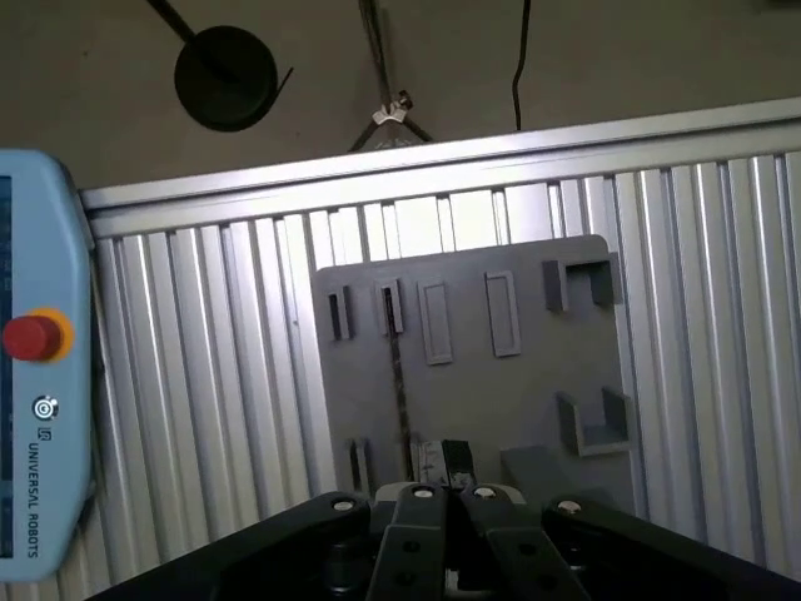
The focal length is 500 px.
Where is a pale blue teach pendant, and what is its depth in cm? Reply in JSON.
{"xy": [36, 376], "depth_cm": 32.8}
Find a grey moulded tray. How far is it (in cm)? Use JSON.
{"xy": [502, 388], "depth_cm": 34.7}
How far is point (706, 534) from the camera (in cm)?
35.6
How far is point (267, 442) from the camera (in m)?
0.360
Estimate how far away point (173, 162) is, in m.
1.162
